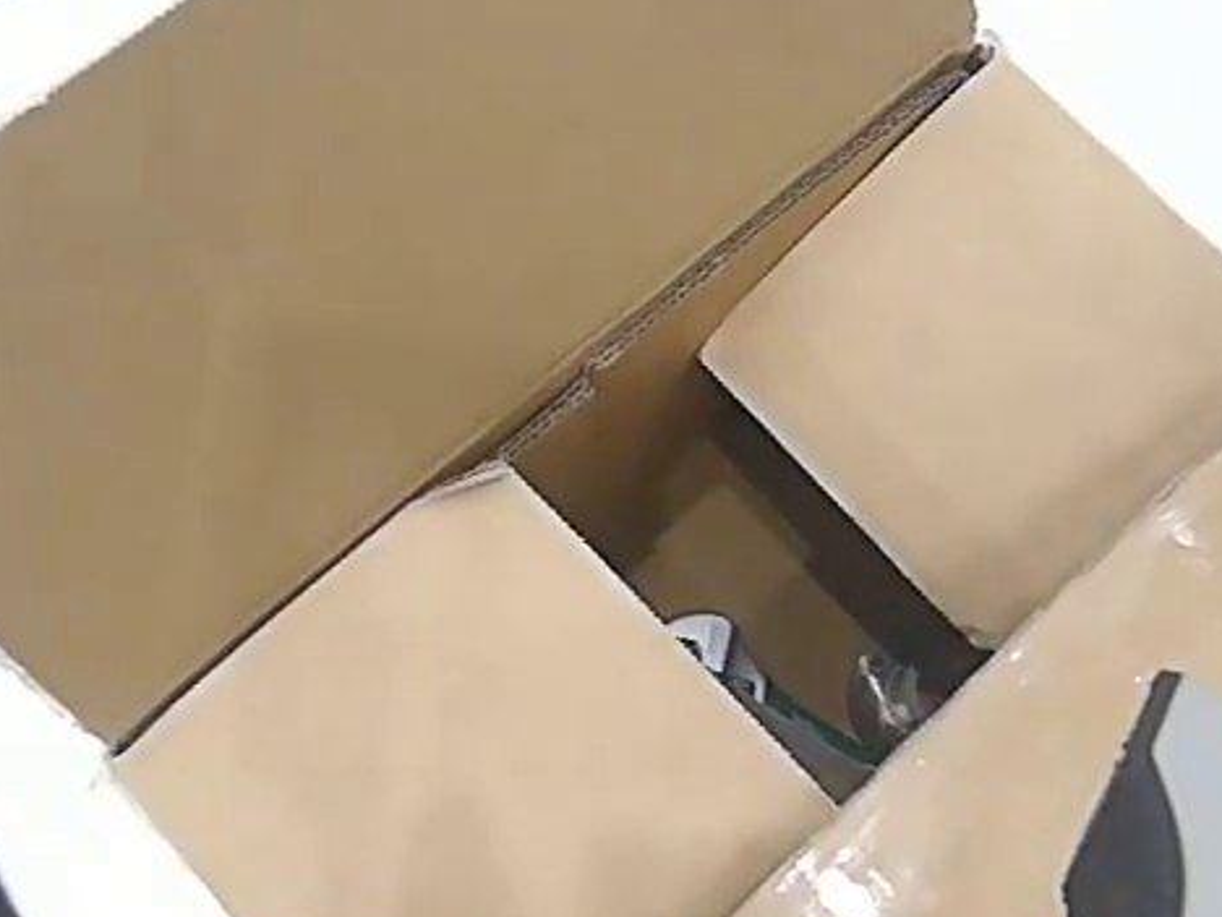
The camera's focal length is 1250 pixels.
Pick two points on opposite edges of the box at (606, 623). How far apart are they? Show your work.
Physical size ≈ 31.0 cm
Edges: (218, 895), (1182, 222)
Size in pixels = sqrt((1182 - 218)^2 + (895 - 222)^2) = 1176 px
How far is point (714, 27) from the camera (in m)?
0.29
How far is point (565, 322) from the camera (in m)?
0.31
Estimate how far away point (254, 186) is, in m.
0.25
